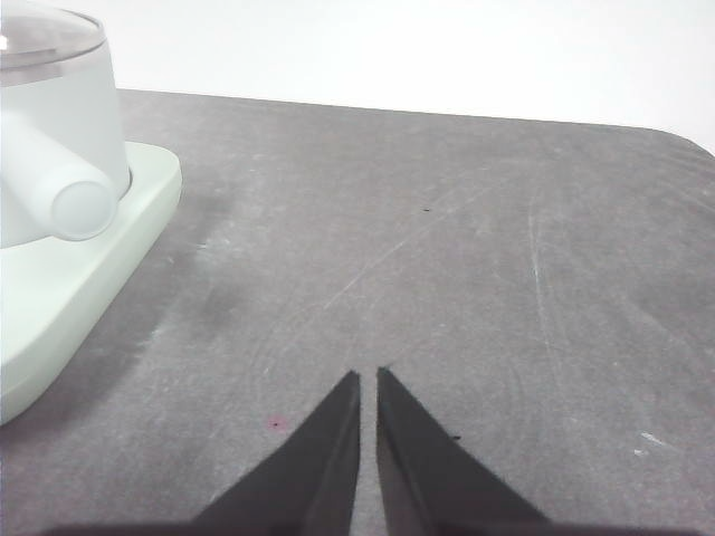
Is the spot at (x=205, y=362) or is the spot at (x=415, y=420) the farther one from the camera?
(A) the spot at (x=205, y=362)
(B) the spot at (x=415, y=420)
(A)

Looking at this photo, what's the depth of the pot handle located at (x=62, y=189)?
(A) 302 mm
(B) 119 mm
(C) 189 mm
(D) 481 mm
(C)

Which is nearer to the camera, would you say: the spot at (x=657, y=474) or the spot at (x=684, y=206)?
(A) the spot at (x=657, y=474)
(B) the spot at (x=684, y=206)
(A)

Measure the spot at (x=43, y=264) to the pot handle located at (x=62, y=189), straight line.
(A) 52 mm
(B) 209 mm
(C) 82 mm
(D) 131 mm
(C)

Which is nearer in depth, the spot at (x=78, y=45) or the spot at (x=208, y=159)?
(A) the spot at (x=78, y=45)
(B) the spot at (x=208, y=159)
(A)

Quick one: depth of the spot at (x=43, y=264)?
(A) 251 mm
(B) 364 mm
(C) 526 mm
(A)

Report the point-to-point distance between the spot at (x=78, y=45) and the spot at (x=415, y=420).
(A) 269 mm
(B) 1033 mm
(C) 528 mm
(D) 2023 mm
(A)

